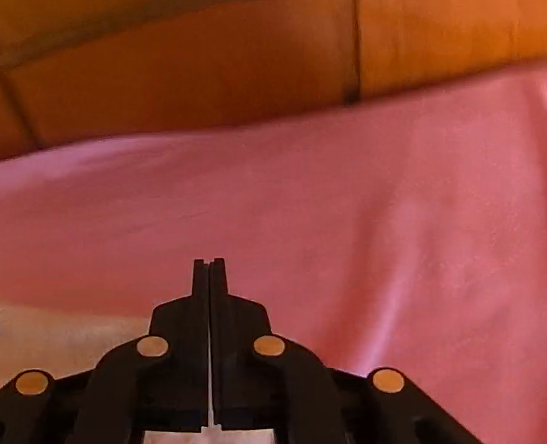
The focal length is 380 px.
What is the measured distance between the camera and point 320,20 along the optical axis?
32.8 centimetres

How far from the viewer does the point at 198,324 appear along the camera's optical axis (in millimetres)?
95

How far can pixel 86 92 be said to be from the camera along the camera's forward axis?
0.329 meters

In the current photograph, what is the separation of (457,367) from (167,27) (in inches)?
13.79

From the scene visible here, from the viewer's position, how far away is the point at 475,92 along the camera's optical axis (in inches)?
15.02

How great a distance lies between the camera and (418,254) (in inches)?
10.44

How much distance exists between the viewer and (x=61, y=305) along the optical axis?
10.12 inches

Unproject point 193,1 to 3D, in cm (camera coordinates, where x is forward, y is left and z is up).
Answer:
(29.0, 6.4, 19.1)

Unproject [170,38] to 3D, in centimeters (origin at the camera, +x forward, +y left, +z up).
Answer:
(31.2, 8.9, 16.6)

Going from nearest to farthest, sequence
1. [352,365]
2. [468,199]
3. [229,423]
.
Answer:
[229,423] → [352,365] → [468,199]

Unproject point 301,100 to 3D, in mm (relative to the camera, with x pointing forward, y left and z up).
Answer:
(391, -32, 126)

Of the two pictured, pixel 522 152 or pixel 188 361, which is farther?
pixel 522 152

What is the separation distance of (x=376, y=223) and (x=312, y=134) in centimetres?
11.9

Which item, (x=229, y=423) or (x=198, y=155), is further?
(x=198, y=155)

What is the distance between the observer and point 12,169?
352mm

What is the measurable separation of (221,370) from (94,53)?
327 mm

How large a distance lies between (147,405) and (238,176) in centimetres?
27.5

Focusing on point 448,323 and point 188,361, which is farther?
point 448,323

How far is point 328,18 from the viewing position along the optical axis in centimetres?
32.8

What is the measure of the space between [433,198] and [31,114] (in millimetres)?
390

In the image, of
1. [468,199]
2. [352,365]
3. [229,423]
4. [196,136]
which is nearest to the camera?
[229,423]

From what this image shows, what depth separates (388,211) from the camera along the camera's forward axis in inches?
11.53

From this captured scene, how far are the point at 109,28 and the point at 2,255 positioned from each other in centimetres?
23.3
